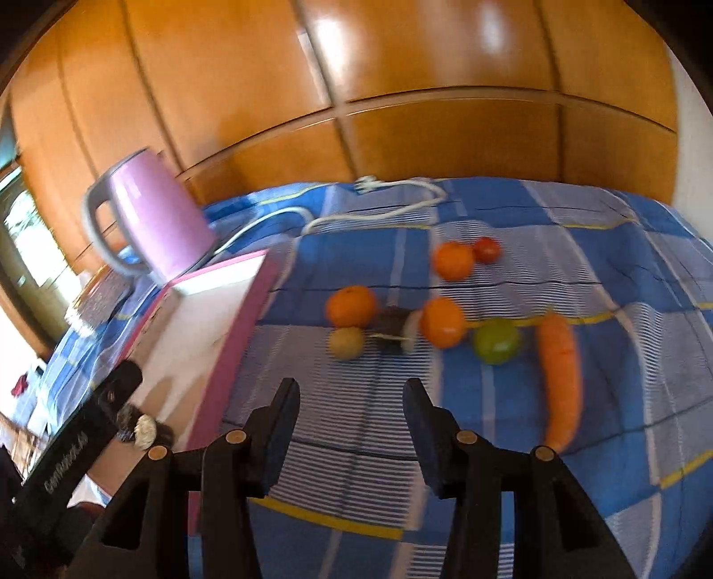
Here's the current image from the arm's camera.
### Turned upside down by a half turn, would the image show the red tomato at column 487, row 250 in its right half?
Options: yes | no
no

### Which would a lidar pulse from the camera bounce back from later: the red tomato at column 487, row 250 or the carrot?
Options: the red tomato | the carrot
the red tomato

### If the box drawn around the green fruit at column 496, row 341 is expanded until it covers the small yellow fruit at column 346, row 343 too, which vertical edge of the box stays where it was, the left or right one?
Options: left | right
right

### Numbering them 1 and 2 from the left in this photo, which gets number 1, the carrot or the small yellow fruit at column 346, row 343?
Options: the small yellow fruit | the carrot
the small yellow fruit

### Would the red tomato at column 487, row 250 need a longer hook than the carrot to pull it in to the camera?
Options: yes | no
yes

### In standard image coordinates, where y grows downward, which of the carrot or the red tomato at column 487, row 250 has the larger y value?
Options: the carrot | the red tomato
the carrot

